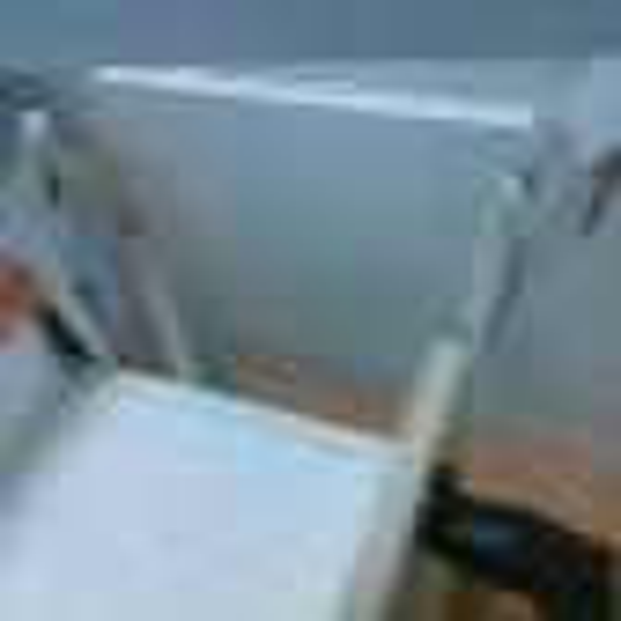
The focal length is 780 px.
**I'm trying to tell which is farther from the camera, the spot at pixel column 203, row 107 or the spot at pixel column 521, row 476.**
The farther one is the spot at pixel column 521, row 476.

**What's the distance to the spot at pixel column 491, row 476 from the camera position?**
Somewhere near 467mm.

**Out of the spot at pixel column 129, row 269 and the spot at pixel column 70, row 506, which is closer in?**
The closer one is the spot at pixel column 70, row 506.

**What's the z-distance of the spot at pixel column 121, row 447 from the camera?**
Looks like 391mm.

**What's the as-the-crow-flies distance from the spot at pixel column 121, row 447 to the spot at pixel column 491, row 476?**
They're about 218mm apart.

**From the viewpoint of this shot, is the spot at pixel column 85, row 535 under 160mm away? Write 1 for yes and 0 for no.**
0

